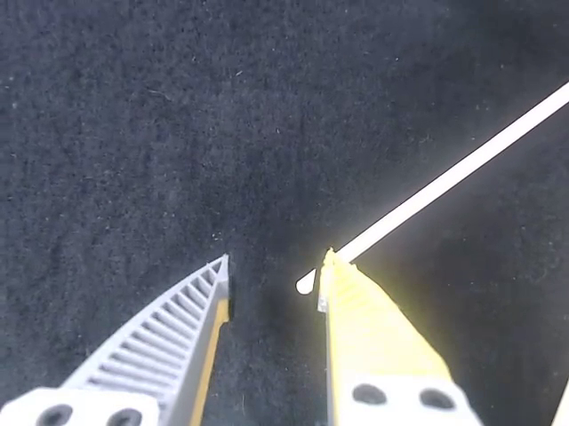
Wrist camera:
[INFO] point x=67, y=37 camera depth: 15.1 cm
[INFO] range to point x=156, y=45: 15.2 cm
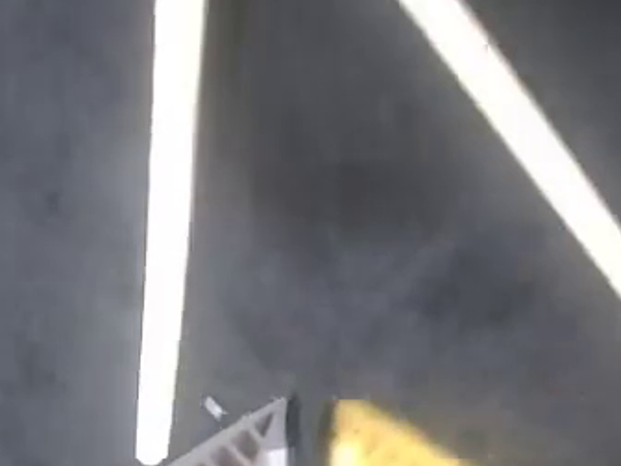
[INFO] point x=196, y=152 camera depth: 14.0 cm
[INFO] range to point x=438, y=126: 13.7 cm
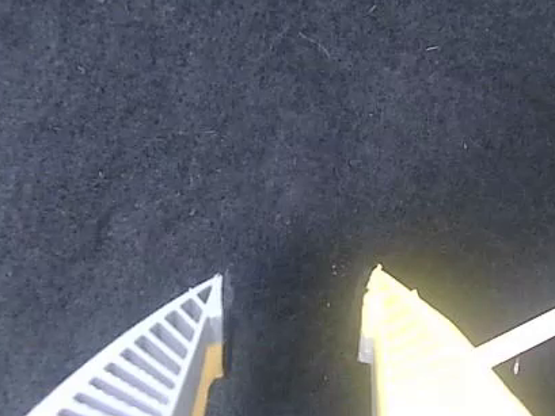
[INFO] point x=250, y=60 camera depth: 15.4 cm
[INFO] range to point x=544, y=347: 15.5 cm
